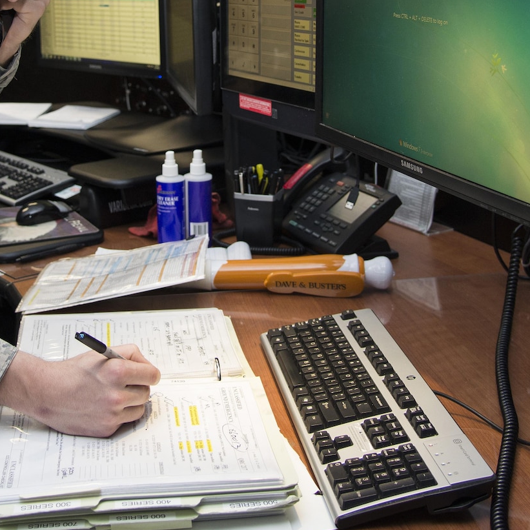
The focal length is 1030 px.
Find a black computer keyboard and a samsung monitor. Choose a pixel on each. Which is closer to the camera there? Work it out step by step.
Black computer keyboard: pixel (370, 423), depth: about 98.4 cm
Samsung monitor: pixel (450, 33), depth: about 116.6 cm
Compare the depths: 98.4 < 116.6
Closer: black computer keyboard
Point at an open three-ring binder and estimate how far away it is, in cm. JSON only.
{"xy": [152, 452], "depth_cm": 97.0}
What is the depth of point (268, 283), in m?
1.336
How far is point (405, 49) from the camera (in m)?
1.251
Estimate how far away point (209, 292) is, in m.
1.362
